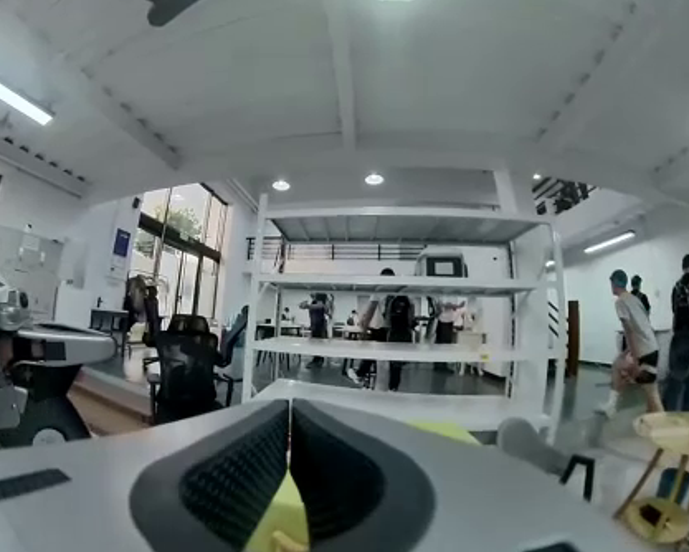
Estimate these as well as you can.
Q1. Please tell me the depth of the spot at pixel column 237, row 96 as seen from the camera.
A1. About 165.1 cm from the camera.

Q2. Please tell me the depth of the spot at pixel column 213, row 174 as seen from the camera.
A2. About 238.0 cm from the camera.

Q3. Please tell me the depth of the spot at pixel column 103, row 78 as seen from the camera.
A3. About 107.2 cm from the camera.

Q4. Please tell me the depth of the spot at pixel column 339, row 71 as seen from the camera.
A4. About 136.8 cm from the camera.

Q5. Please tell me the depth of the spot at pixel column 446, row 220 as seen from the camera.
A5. About 161.3 cm from the camera.

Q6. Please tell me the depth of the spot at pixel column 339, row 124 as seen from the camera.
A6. About 210.5 cm from the camera.

